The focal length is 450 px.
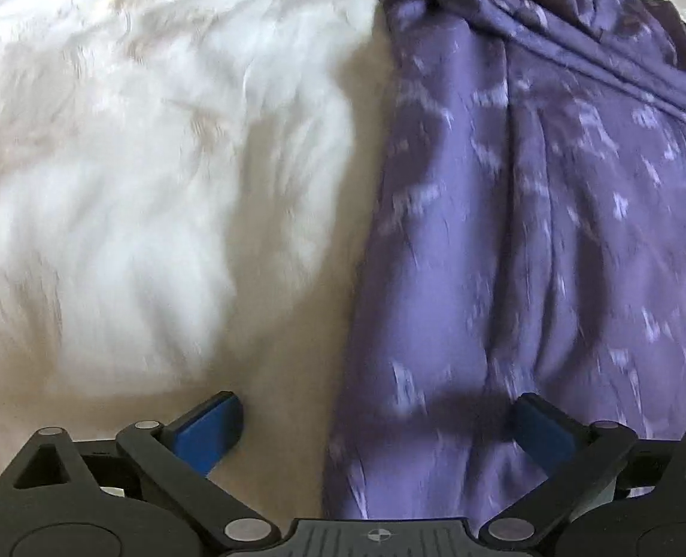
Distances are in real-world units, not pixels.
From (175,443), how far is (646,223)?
227 millimetres

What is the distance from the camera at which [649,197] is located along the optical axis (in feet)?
0.676

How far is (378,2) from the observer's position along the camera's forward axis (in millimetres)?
268

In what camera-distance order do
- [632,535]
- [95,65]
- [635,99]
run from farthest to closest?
[635,99] → [95,65] → [632,535]

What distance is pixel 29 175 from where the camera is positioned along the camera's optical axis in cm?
16.4

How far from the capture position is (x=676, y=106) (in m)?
0.272

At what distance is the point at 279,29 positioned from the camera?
23.7 cm

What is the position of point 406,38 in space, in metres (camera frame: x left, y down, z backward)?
(-0.034, -0.138, -0.231)

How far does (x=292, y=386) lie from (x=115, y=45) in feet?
0.717

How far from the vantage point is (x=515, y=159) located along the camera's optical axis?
192mm

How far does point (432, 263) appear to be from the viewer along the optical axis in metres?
0.153

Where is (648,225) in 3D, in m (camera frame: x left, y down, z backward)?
(-0.156, -0.029, -0.192)

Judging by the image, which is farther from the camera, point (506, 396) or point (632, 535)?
point (506, 396)

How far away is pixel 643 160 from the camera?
22.3 cm

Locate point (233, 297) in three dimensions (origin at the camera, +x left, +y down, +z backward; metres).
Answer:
(0.040, 0.007, -0.162)

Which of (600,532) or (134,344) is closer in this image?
(600,532)

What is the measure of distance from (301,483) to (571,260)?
13.6cm

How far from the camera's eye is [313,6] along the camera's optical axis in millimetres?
254

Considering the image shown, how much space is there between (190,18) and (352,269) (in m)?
0.194

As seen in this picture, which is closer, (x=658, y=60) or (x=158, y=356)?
(x=158, y=356)

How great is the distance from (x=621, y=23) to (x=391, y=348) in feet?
1.224

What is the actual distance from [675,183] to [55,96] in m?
0.367

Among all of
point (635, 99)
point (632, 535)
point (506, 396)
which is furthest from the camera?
point (635, 99)
